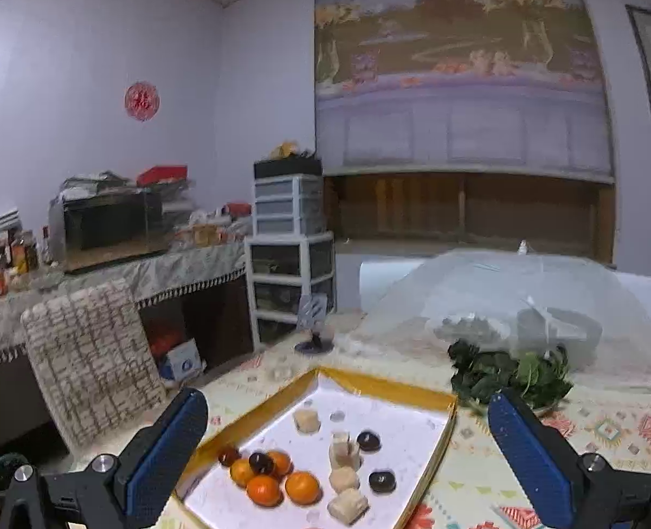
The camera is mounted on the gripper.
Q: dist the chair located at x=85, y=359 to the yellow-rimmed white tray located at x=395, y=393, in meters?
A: 0.85
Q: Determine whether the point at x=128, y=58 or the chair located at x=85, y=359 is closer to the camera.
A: chair located at x=85, y=359
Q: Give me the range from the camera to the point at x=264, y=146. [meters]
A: 1.98
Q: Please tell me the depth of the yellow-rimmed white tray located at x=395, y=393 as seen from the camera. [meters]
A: 0.45
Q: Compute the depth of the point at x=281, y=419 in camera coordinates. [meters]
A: 0.43
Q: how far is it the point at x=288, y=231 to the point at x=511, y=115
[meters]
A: 1.23
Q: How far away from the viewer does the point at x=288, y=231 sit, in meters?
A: 1.66
